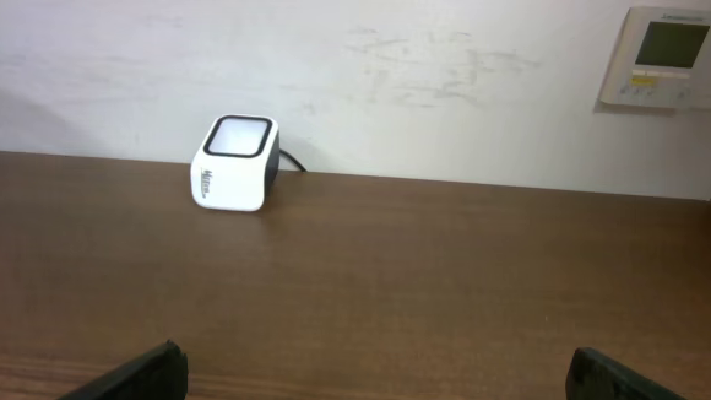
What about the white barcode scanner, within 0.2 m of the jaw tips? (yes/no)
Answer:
no
